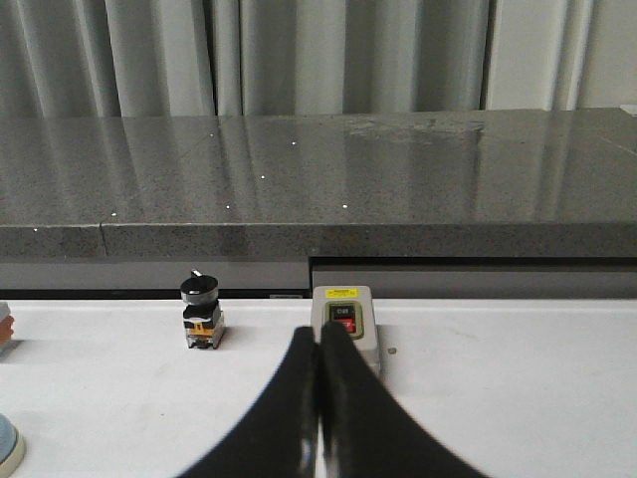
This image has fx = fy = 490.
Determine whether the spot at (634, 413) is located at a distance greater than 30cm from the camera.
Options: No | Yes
Yes

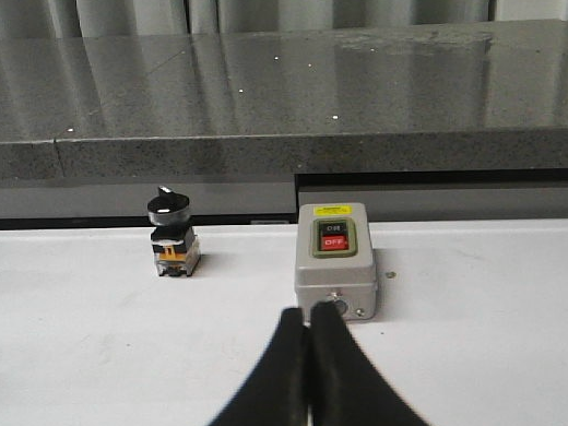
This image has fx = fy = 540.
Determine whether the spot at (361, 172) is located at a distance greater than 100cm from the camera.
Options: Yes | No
No

